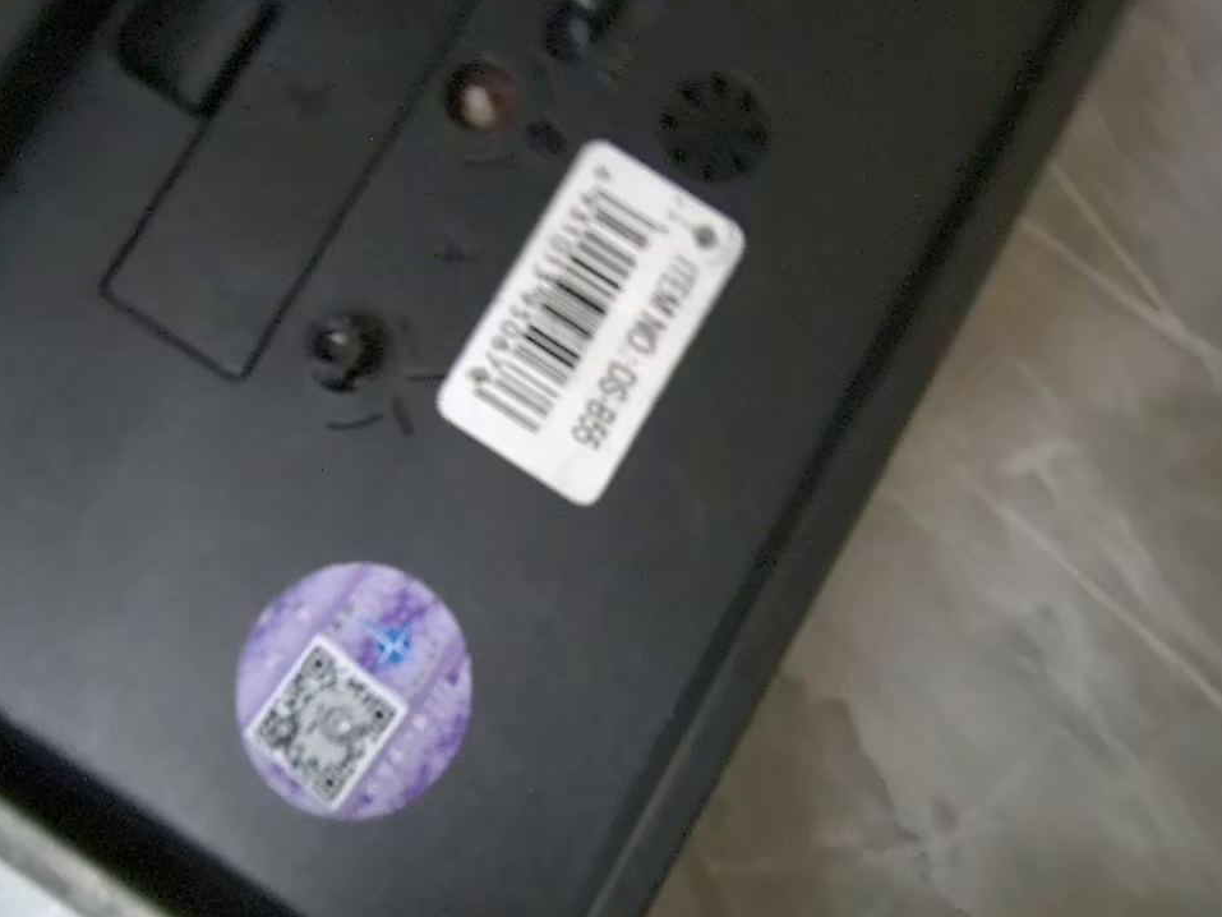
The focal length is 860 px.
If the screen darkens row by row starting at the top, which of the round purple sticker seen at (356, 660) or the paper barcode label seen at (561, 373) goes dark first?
the paper barcode label

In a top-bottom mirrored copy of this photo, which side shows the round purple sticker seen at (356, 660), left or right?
left

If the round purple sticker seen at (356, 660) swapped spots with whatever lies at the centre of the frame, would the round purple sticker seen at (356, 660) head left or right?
right

